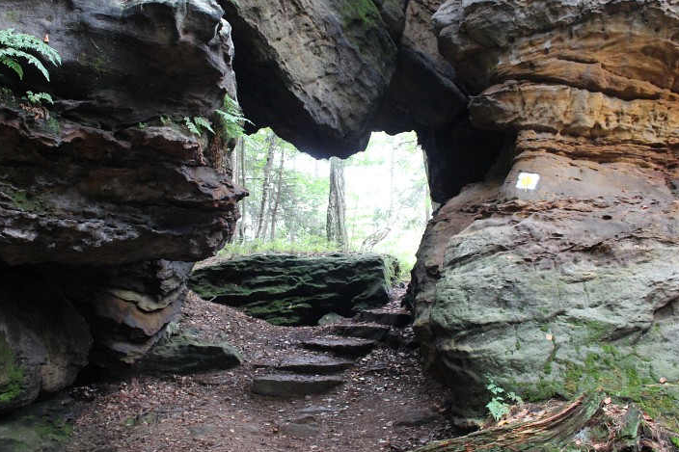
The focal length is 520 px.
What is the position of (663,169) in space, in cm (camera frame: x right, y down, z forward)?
(493, -87, 795)

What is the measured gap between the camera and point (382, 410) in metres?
8.01

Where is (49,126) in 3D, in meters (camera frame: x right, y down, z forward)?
(-3.07, -1.05, 5.38)

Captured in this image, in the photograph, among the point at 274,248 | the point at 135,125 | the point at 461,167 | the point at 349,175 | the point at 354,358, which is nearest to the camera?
the point at 135,125

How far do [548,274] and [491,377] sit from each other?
5.09ft

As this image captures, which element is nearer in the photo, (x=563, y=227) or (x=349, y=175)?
(x=563, y=227)

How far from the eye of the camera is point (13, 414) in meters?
6.44

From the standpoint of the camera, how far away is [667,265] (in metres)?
6.54

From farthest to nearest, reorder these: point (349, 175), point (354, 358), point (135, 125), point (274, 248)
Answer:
point (349, 175) → point (274, 248) → point (354, 358) → point (135, 125)

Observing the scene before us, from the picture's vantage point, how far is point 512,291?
21.6 feet

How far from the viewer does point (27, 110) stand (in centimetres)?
521

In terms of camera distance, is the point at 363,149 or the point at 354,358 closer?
the point at 354,358

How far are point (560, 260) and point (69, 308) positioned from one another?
692 cm

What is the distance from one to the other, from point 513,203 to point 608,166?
169 centimetres

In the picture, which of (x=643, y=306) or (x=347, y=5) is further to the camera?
(x=347, y=5)

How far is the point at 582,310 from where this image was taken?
6398 millimetres

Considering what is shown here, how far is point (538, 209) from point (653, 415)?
293 centimetres

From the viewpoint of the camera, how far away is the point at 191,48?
560 cm

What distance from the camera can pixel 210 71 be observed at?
597 cm

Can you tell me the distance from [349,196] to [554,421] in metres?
30.3

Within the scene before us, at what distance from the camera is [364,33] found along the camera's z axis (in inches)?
426

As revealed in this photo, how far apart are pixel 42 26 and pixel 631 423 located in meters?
7.08

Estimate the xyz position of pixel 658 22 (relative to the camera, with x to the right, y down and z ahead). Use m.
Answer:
(4.62, -2.96, 7.47)
